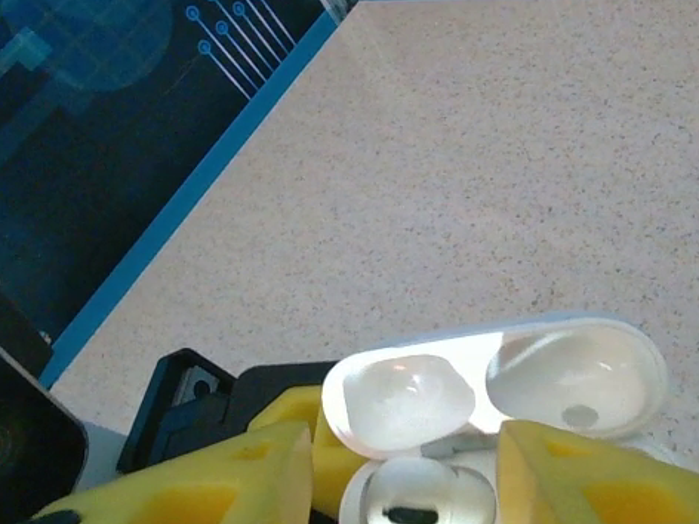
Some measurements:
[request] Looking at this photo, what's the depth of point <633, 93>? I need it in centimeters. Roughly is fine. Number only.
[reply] 47
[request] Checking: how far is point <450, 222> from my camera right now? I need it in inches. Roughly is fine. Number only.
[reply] 20
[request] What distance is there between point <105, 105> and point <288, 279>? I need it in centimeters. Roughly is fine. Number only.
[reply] 33
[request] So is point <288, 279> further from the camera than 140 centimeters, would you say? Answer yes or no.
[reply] no
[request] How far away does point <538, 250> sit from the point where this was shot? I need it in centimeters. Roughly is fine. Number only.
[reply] 44
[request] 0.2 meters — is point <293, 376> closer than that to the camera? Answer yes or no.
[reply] yes
